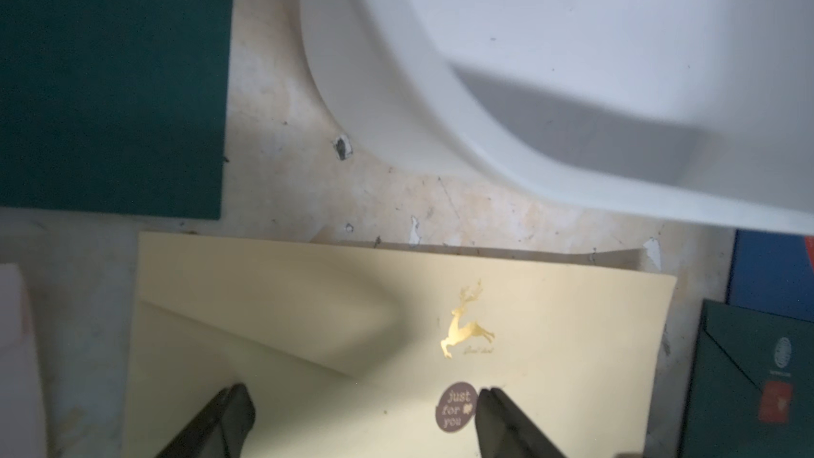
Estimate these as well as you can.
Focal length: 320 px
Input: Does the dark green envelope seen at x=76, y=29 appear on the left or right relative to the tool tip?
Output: Left
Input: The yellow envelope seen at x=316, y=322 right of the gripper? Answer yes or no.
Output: No
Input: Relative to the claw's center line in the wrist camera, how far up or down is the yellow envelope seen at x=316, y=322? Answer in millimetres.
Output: 16mm up
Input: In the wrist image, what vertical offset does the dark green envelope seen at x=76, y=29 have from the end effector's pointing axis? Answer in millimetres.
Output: 92mm up
